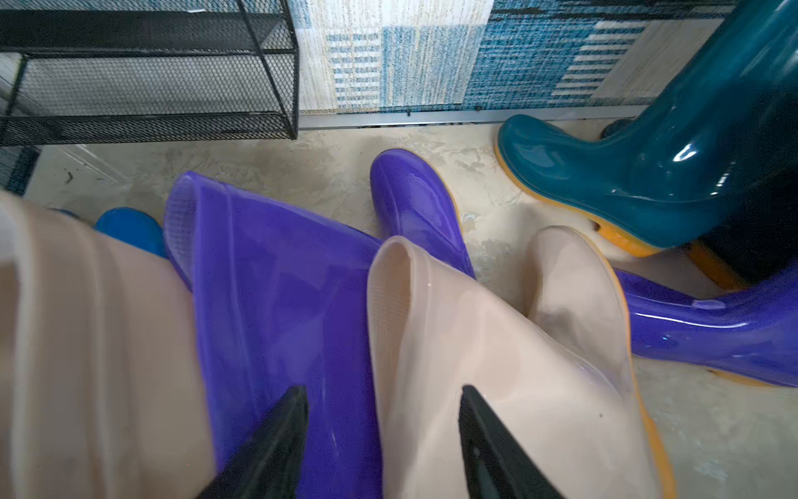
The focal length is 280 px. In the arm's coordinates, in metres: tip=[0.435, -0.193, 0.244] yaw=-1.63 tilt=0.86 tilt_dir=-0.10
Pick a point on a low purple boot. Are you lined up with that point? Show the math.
Low purple boot: at (414, 203)
Spot straight below the gripper: (377, 377)
Error right in the image ≈ 0.035 m
Error up in the image ≈ 0.155 m
Image right, in the arm's axes = (cos(yaw), sin(yaw)) = (cos(-1.63), sin(-1.63)) = (-0.059, -0.998)
Image up, in the arm's axes = (-sin(yaw), cos(yaw)) = (0.998, -0.059)
Move = error right * image right + error up * image up = 0.035 * (-0.059, -0.998) + 0.155 * (0.998, -0.059) = (0.153, -0.044) m
New position = tip + move = (0.435, -0.193) + (0.153, -0.044) = (0.588, -0.237) m
Distance to move = sqrt(0.153^2 + (-0.044)^2) = 0.159 m
Lined up (within 0.02 m)? 0.159 >= 0.02, so no
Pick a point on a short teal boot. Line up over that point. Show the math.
Short teal boot: at (661, 181)
Spot straight below the gripper: (377, 377)
Error right in the image ≈ 0.287 m
Error up in the image ≈ 0.172 m
Image right, in the arm's axes = (cos(yaw), sin(yaw)) = (cos(-1.63), sin(-1.63)) = (-0.059, -0.998)
Image up, in the arm's axes = (-sin(yaw), cos(yaw)) = (0.998, -0.059)
Move = error right * image right + error up * image up = 0.287 * (-0.059, -0.998) + 0.172 * (0.998, -0.059) = (0.155, -0.297) m
New position = tip + move = (0.435, -0.193) + (0.155, -0.297) = (0.590, -0.490) m
Distance to move = sqrt(0.155^2 + (-0.297)^2) = 0.335 m
Lined up before moving (within 0.02 m)? 0.335 >= 0.02, so no
